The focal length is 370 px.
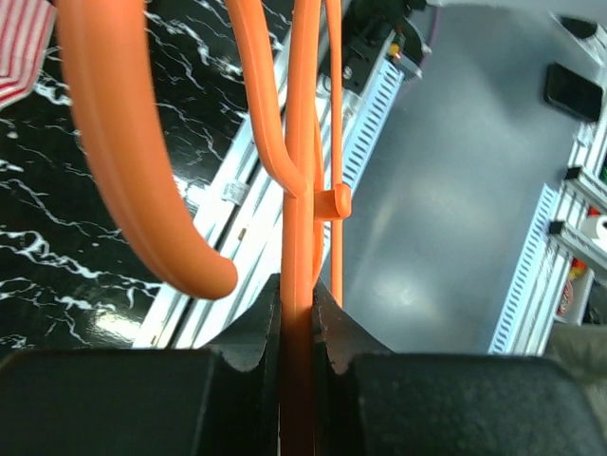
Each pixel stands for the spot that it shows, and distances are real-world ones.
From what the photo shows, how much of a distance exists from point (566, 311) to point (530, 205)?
1.509 m

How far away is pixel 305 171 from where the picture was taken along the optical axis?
11.3 cm

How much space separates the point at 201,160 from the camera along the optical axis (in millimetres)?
437

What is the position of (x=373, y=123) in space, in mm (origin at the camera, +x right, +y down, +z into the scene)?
(97, -152, 522)

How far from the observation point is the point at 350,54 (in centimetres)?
49.6

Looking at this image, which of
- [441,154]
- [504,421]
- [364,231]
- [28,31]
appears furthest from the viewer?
[441,154]

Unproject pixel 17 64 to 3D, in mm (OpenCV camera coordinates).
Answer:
(-281, -164, 358)

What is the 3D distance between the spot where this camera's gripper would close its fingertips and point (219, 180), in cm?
32.4

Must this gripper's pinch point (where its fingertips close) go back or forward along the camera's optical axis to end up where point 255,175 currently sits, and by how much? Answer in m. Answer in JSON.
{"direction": "forward", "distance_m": 0.315}

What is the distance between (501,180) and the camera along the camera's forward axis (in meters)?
0.613

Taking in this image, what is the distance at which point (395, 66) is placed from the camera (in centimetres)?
53.7

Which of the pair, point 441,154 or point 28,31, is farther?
point 441,154

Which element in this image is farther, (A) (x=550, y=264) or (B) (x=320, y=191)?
(A) (x=550, y=264)

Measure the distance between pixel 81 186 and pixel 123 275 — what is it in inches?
4.11

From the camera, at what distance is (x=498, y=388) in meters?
0.032

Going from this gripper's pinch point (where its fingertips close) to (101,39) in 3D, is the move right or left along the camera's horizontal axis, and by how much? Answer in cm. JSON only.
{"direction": "left", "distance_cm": 2.0}

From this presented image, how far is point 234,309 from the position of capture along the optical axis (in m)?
0.451

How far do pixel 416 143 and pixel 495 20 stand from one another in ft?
0.908

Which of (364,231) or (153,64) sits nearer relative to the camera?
(153,64)

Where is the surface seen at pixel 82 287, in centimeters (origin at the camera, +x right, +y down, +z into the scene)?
(-23.8, 5.9, 39.0)

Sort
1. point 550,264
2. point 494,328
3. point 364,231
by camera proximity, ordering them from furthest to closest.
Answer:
point 550,264, point 494,328, point 364,231

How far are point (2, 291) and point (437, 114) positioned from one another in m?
0.594

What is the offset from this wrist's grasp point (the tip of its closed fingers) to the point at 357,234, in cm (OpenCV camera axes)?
(7.4, -1.6, 36.2)

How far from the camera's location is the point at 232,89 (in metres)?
0.451

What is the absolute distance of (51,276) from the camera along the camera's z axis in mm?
380

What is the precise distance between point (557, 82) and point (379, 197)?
42.9 cm

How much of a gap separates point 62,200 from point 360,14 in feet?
1.398
